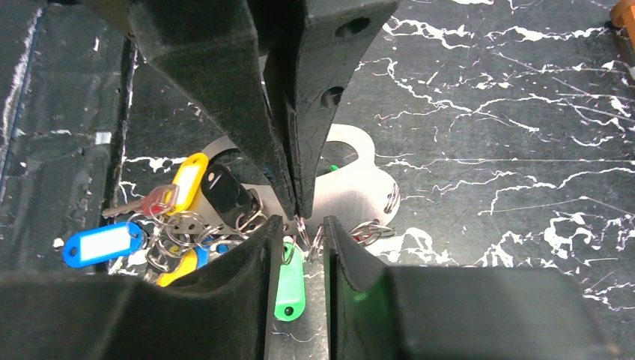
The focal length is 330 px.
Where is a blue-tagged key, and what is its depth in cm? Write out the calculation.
Position in the image: (98, 245)
Endpoints: (63, 254), (143, 234)
Size in pixels = sqrt((143 - 63)^2 + (254 - 234)^2) = 82 px
Real size: about 4.8 cm
Distance = focal length * real size / size in pixels = 330 * 4.8 / 82 = 19.3 cm
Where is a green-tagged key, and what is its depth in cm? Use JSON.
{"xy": [290, 299], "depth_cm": 19.7}
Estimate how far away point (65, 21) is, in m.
0.249
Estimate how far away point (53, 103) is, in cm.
22.9
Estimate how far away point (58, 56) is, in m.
0.239
